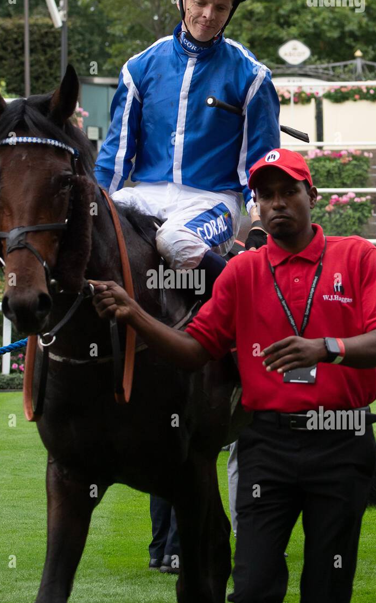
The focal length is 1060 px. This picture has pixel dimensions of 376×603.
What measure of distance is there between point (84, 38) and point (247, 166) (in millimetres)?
34346

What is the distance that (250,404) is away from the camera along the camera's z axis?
3111 millimetres

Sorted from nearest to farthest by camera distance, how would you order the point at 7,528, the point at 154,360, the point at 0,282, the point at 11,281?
the point at 11,281 → the point at 154,360 → the point at 7,528 → the point at 0,282

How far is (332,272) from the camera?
10.2ft

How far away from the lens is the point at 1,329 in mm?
12638

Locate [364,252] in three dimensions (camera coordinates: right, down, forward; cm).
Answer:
(52, -15, 315)

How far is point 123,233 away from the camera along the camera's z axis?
11.6ft

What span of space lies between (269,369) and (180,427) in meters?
0.74

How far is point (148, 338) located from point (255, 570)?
74 cm

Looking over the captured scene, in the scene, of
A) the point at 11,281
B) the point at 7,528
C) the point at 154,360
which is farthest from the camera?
the point at 7,528

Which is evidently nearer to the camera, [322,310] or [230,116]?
[322,310]

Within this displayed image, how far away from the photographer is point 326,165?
583 inches

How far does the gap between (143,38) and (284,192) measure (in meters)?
33.3

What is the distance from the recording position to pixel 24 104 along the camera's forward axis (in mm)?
3124

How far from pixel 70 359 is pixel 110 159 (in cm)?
110

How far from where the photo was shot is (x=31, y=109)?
3.13 metres

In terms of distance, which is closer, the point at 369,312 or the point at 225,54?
the point at 369,312

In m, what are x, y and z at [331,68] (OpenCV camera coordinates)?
(3.72, -6.04, 27.44)

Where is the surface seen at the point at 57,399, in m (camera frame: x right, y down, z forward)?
(-0.41, 0.31, 3.35)

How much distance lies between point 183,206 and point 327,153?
1143 centimetres

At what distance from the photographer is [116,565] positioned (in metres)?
5.48

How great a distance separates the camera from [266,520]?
298cm

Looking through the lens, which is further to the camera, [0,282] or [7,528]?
[0,282]
